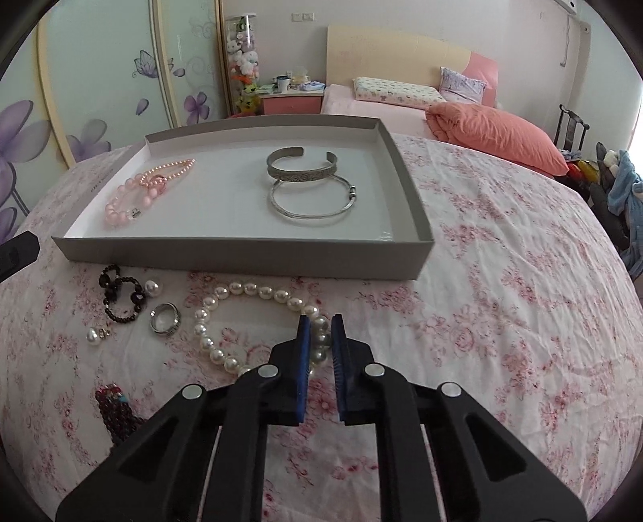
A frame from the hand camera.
Report the depth value at the spot at pixel x=338, y=451. Roughly is fine.
Answer: Roughly 9 cm.
Tell me how far into the scene the spot at pixel x=390, y=105 sits, measured from the camera. Roughly is fine.
Answer: Roughly 131 cm.
Give me the range from the camera to the spot at pixel x=122, y=247. Roughly is fine.
Answer: Roughly 13 cm.
Could you check which is nearer to the camera, the spot at pixel x=123, y=351 or the spot at pixel x=205, y=212?
Answer: The spot at pixel x=123, y=351.
Depth ordering question: the spot at pixel x=484, y=173 in front of the spot at pixel x=133, y=387 relative to the camera?
Answer: Nope.
Could you work out the distance between the spot at pixel x=484, y=173 and the spot at pixel x=123, y=351? Roughly is fine.
Answer: Roughly 40 cm.
